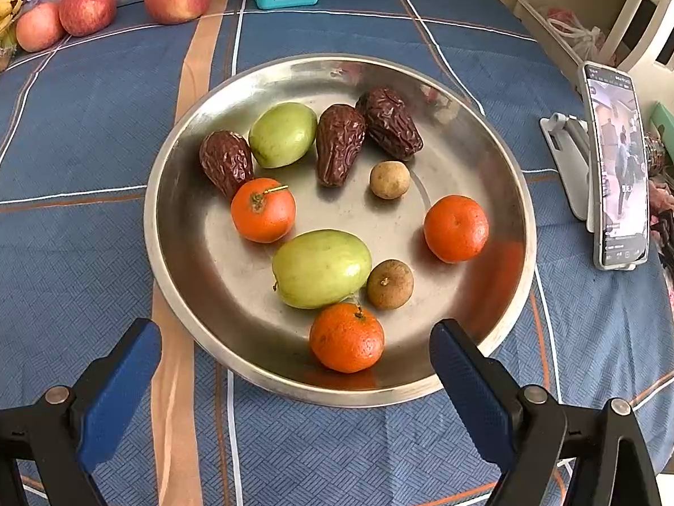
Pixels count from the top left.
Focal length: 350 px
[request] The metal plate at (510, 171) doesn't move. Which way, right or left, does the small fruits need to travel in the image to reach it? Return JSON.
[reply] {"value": "right"}
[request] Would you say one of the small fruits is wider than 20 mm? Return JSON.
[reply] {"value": true}
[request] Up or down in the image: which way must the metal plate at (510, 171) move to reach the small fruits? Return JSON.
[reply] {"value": "down"}
